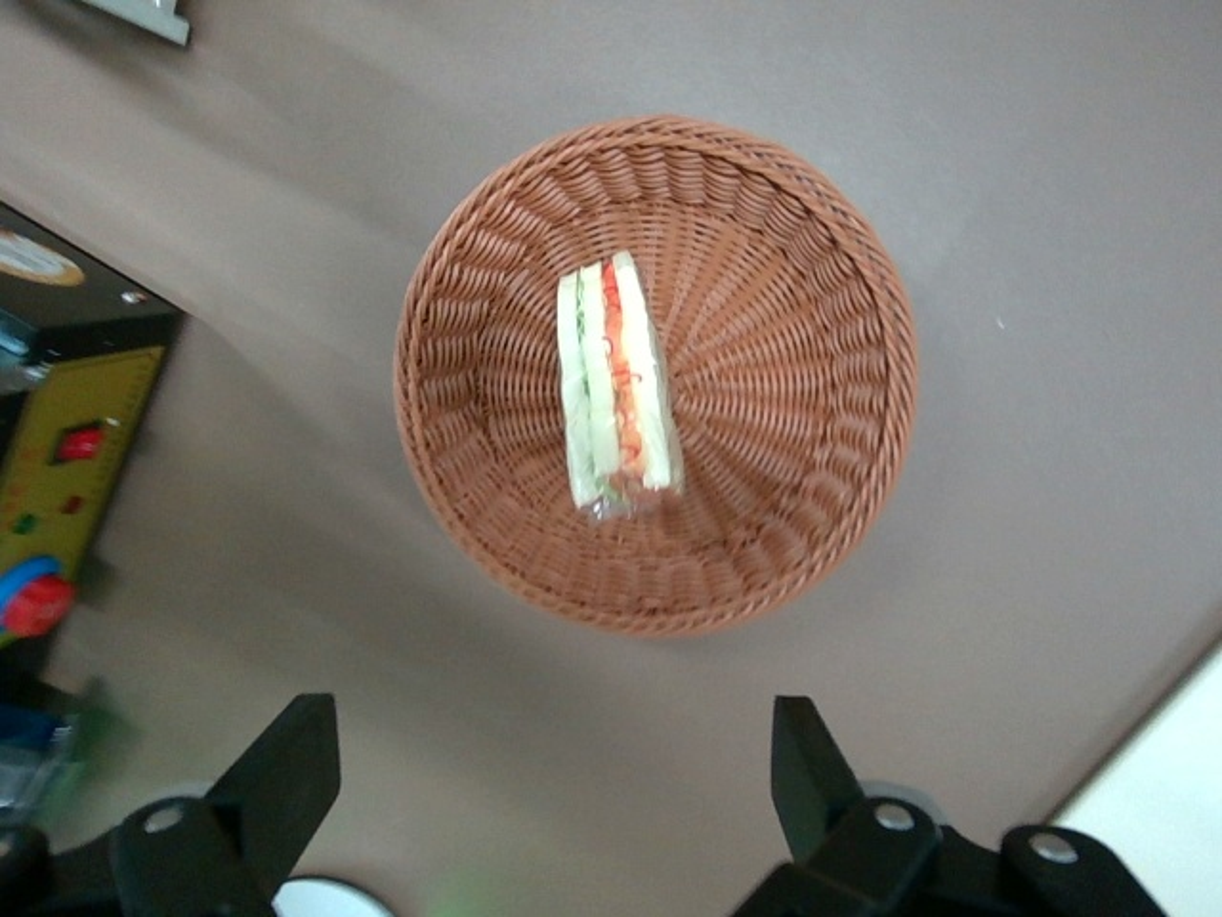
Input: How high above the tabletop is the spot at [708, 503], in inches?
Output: approx. 0.6 inches
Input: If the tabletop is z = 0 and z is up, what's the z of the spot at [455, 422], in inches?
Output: approx. 1.1 inches
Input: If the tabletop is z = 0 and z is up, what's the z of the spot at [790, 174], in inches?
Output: approx. 2.1 inches
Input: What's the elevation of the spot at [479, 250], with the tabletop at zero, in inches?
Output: approx. 1.6 inches
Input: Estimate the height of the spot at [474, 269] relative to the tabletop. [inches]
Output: approx. 1.3 inches
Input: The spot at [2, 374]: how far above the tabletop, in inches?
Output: approx. 5.1 inches
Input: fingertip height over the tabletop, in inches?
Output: approx. 12.7 inches
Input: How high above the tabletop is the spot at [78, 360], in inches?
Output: approx. 3.4 inches
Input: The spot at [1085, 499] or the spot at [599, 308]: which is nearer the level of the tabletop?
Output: the spot at [1085, 499]
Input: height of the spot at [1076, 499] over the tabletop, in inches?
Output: approx. 0.0 inches
